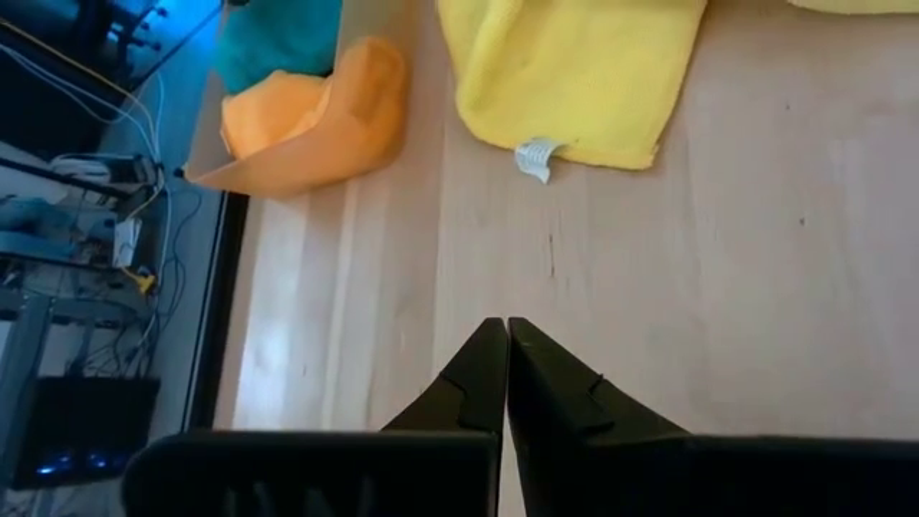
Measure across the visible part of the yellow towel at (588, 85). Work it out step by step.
True span ≈ 12.4 cm
Edge pixels: (455, 85), (681, 85)
Span in pixels = 681 - 455 = 226 px
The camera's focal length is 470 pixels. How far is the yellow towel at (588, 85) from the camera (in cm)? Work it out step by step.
Distance from the camera = focal length × true span / span in pixels = 470 × 12.4 / 226 = 25.8 cm
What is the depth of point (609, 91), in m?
0.23
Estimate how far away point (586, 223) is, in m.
0.23
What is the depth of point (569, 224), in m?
0.23
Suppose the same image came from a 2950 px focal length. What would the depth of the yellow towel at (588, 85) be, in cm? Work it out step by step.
Distance from the camera = focal length × true span / span in pixels = 2950 × 12.4 / 226 = 161.9 cm
